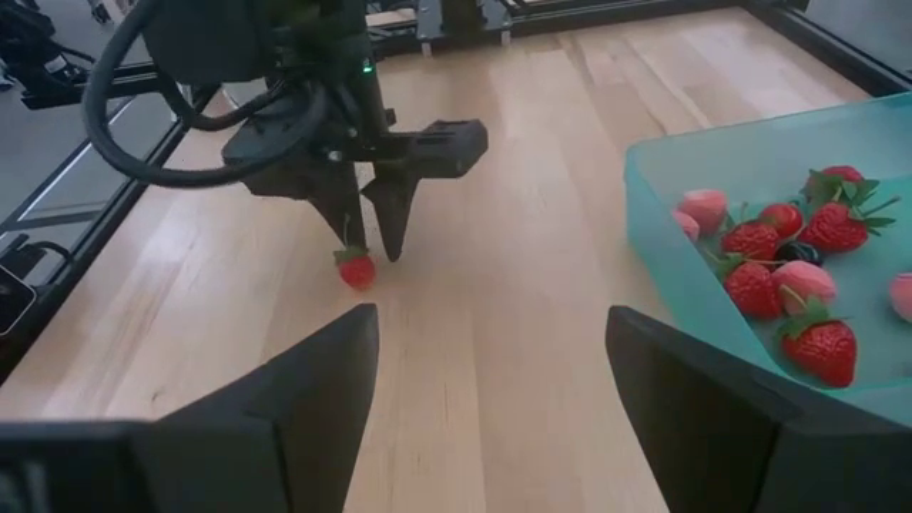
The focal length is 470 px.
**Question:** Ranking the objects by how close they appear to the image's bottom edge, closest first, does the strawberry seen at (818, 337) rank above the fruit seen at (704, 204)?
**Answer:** yes

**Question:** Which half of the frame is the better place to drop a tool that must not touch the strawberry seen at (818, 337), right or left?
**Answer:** left

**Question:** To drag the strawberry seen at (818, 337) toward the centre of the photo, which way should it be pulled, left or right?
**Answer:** left

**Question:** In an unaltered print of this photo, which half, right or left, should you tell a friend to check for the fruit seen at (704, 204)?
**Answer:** right

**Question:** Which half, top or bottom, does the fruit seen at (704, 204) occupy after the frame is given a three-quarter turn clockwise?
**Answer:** top

